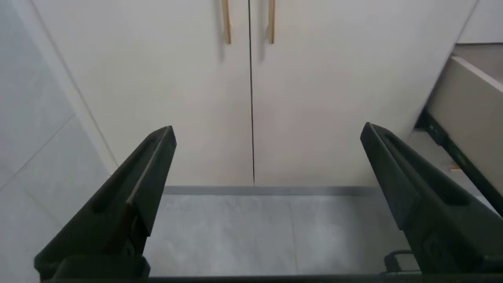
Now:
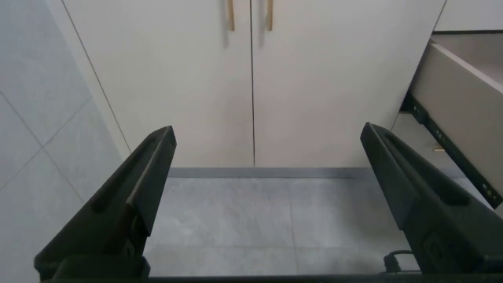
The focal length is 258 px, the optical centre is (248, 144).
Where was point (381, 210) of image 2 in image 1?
[390, 231]
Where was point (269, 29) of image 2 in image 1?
[271, 41]
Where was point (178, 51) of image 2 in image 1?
[169, 65]
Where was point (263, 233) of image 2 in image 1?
[264, 258]
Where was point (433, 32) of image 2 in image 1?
[456, 44]
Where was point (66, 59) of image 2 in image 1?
[42, 74]
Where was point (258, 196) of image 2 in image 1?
[259, 214]
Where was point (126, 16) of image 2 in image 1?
[108, 27]
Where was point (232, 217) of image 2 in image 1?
[230, 239]
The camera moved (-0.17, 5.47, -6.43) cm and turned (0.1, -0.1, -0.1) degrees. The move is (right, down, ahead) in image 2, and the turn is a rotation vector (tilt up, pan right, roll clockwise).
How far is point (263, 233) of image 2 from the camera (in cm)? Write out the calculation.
Match in image 1: (264, 258)
Lens distortion: small
With the camera's turn undone = (264, 258) rotated by (-0.1, 0.1, 0.1) degrees = (264, 259)
Parallax in y = 259 - 233 = 26 px
Pixels from centre = 259 - 144 = 115 px
Depth = (focal length · move down - pixels from centre · move ahead) / parallax = (258 · 5.47 - 115 · (-6.43)) / 26 = (1411.26 - (-739.45)) / 26 = 2150.71 / 26 = 82.7 cm
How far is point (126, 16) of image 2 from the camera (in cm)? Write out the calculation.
Match in image 1: (108, 27)
Lens distortion: small
With the camera's turn undone = (108, 27) rotated by (-0.1, 0.1, 0.1) degrees = (109, 27)
Parallax in x = 109 - 126 = -17 px
Pixels from centre = 109 - 248 = -139 px
Depth = (focal length · move right - pixels from centre · move ahead) / parallax = (258 · (-0.17) - (-139) · (-6.43)) / (-17) = (-43.86 - 893.77) / (-17) = -937.63 / (-17) = 55.2 cm
